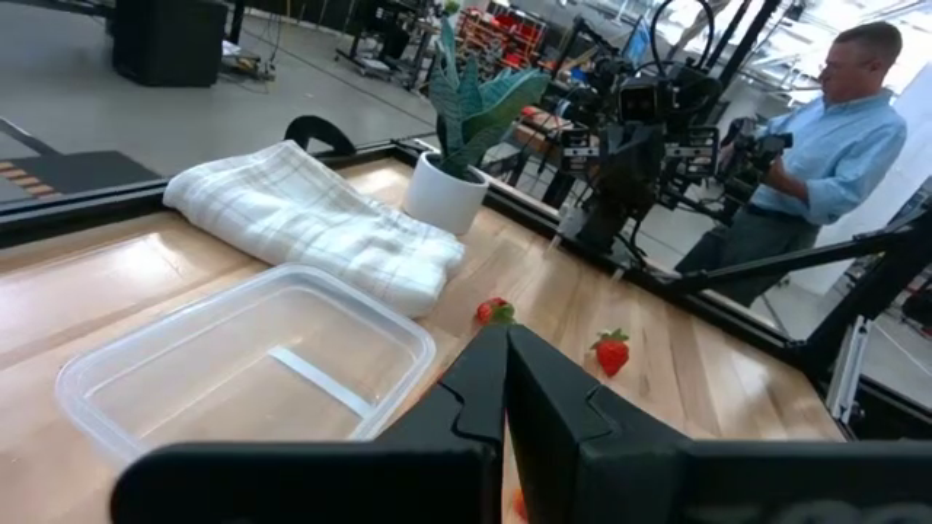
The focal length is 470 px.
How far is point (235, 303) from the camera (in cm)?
35.0
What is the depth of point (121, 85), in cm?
287.1
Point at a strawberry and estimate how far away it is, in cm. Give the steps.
Location: (609, 348)
Endpoints: (602, 332), (622, 365)
Span in pixels = √((622 − 602)² + (365 − 332)²) = 39 px
True span ≈ 4.1 cm
Distance = focal length × true span / span in pixels = 470 × 4.1 / 39 = 49.4 cm
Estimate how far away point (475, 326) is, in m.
0.456
